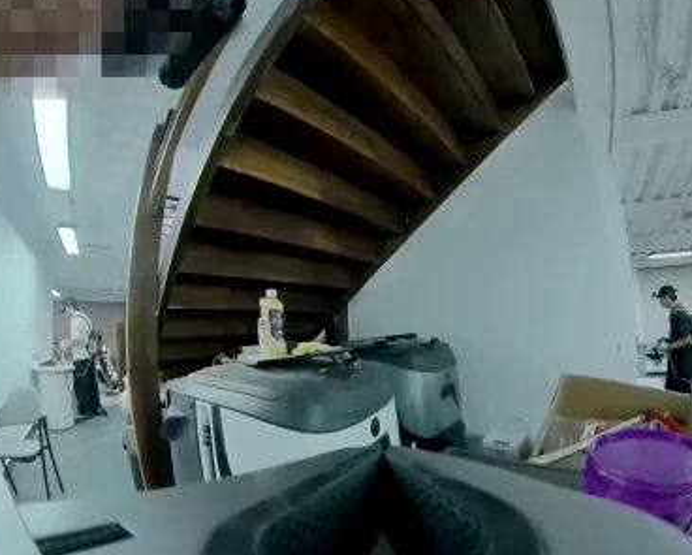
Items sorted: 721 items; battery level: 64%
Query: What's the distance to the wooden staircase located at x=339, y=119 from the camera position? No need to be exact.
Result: 112 centimetres
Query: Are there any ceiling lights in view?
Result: Yes, there are lit ceiling lights on the left side of the photo.
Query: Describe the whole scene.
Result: The camera looks past dark gripper jaws into a bright indoor space with white walls and the underside of a brown staircase. Below the stairs are grey and white machines or bins with a bottle of yellow liquid on top, and a cardboard box and a purple container are at the right. People wearing caps stand in the background on both sides.
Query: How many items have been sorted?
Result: 721 items have been sorted.
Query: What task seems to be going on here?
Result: It's not clear, as the gripper isn't holding anything that can be seen, but it may be getting ready to handle items in a cluttered storage area.
